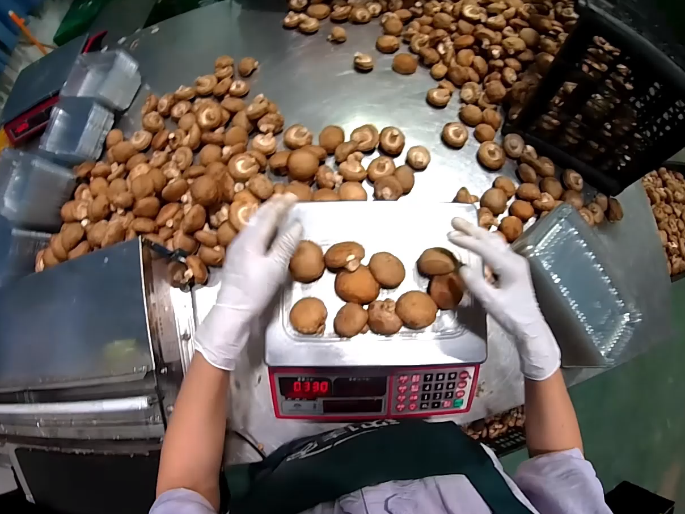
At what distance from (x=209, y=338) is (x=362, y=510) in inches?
8.33

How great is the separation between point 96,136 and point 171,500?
0.689 meters

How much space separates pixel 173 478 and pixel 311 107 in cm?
65.7

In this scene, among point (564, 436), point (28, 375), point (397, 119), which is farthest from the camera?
point (397, 119)

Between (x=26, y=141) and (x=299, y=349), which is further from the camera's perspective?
(x=26, y=141)

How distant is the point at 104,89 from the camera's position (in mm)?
557

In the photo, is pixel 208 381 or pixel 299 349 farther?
pixel 299 349

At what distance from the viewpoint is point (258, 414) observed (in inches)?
19.76

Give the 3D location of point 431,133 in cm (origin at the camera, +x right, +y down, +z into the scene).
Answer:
(17.4, -24.1, 63.2)

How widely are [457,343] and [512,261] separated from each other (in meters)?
0.145

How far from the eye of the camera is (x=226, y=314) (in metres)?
0.320

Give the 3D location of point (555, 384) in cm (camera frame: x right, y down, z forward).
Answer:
(24.9, 13.7, 32.8)

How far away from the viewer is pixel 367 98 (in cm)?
65.8

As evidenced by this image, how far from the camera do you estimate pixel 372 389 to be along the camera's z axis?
460 mm

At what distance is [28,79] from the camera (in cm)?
58.4

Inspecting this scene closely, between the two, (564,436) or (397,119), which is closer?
(564,436)

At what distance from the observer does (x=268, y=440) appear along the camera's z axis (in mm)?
490

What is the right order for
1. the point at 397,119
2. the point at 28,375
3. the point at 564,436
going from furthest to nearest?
the point at 397,119
the point at 28,375
the point at 564,436

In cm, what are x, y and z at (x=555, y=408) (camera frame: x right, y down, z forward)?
(25.0, 16.4, 31.8)

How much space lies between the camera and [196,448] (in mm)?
300

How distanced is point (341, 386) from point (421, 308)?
0.162 m

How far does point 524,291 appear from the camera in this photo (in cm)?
33.2

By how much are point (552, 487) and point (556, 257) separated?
332 mm
